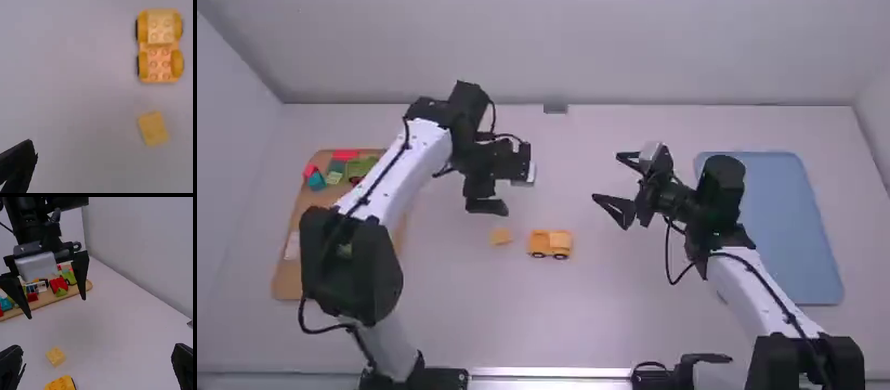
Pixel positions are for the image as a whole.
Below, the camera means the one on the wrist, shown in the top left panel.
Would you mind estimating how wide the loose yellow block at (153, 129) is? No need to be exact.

Around 3 cm, I'd say.

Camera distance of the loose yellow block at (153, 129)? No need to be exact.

Maybe 24 cm.

